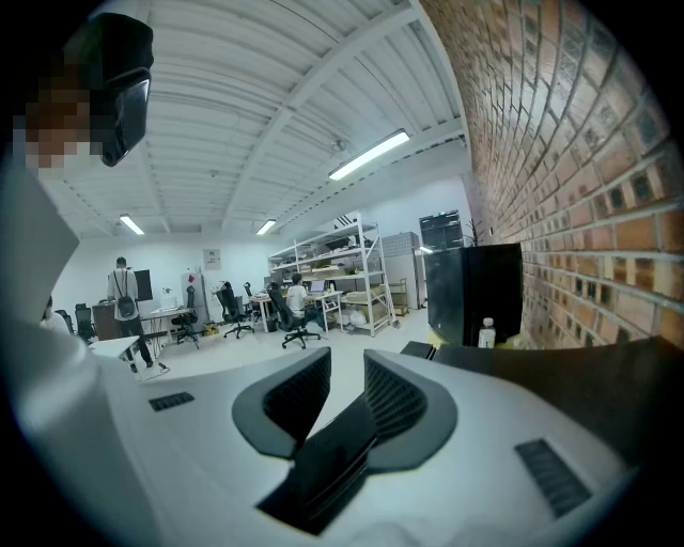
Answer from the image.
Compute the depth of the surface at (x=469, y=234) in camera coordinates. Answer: 2962 mm
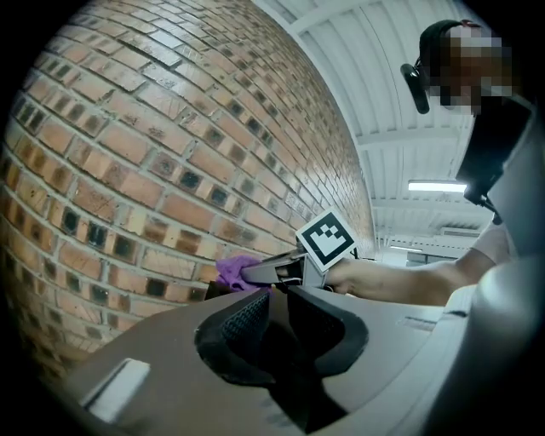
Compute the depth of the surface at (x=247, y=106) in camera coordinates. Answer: 311 mm
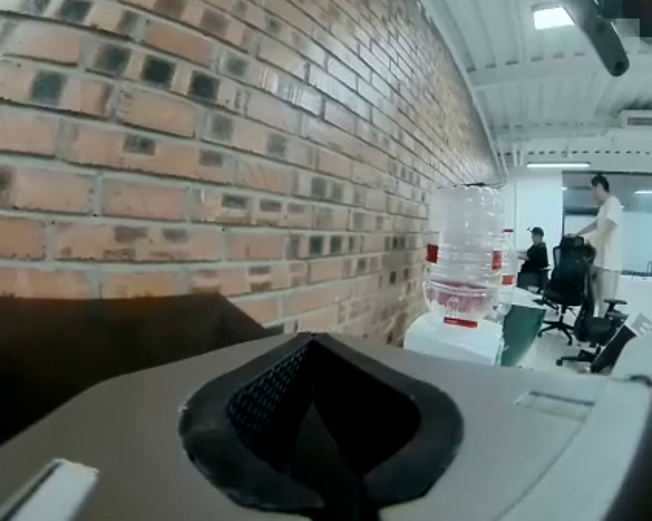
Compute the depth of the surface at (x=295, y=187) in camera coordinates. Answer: 428 mm
